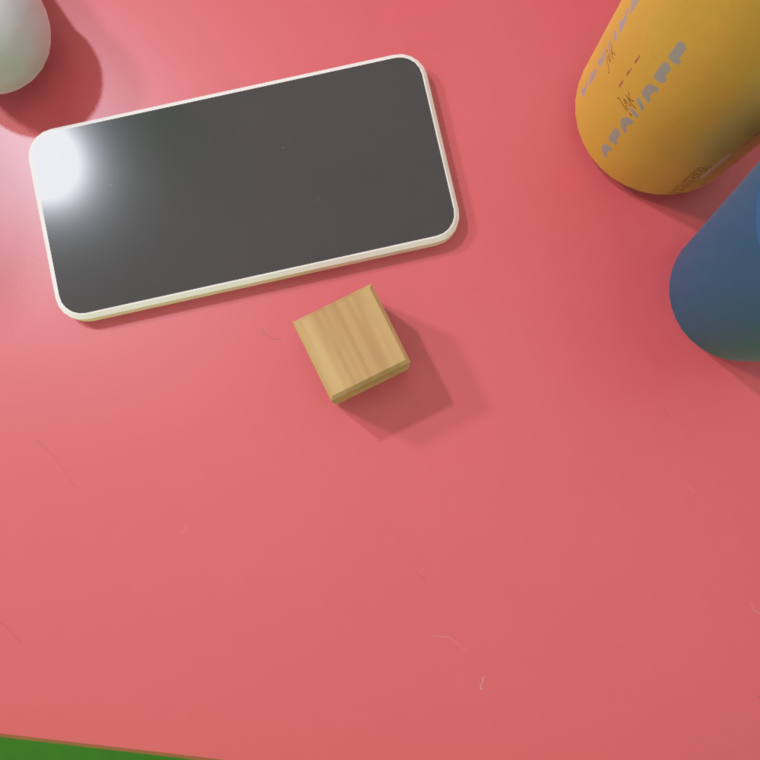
Give your best guess for how wide the block at pixel <353, 344> is. Give it in m. Roughly is fine. Return JSON.
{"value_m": 0.03}

Give your best guess for how wide the phone at pixel <242, 188> is. Give it in m. Roughly is fine. Return JSON.
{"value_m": 0.07}

So how long's the phone at pixel <242, 188> in m? Roughly is fine. Return JSON.
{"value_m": 0.15}

I want to know how far the block at pixel <353, 344> is from the camera. Give it in m. Roughly is fine. Return JSON.
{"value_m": 0.27}

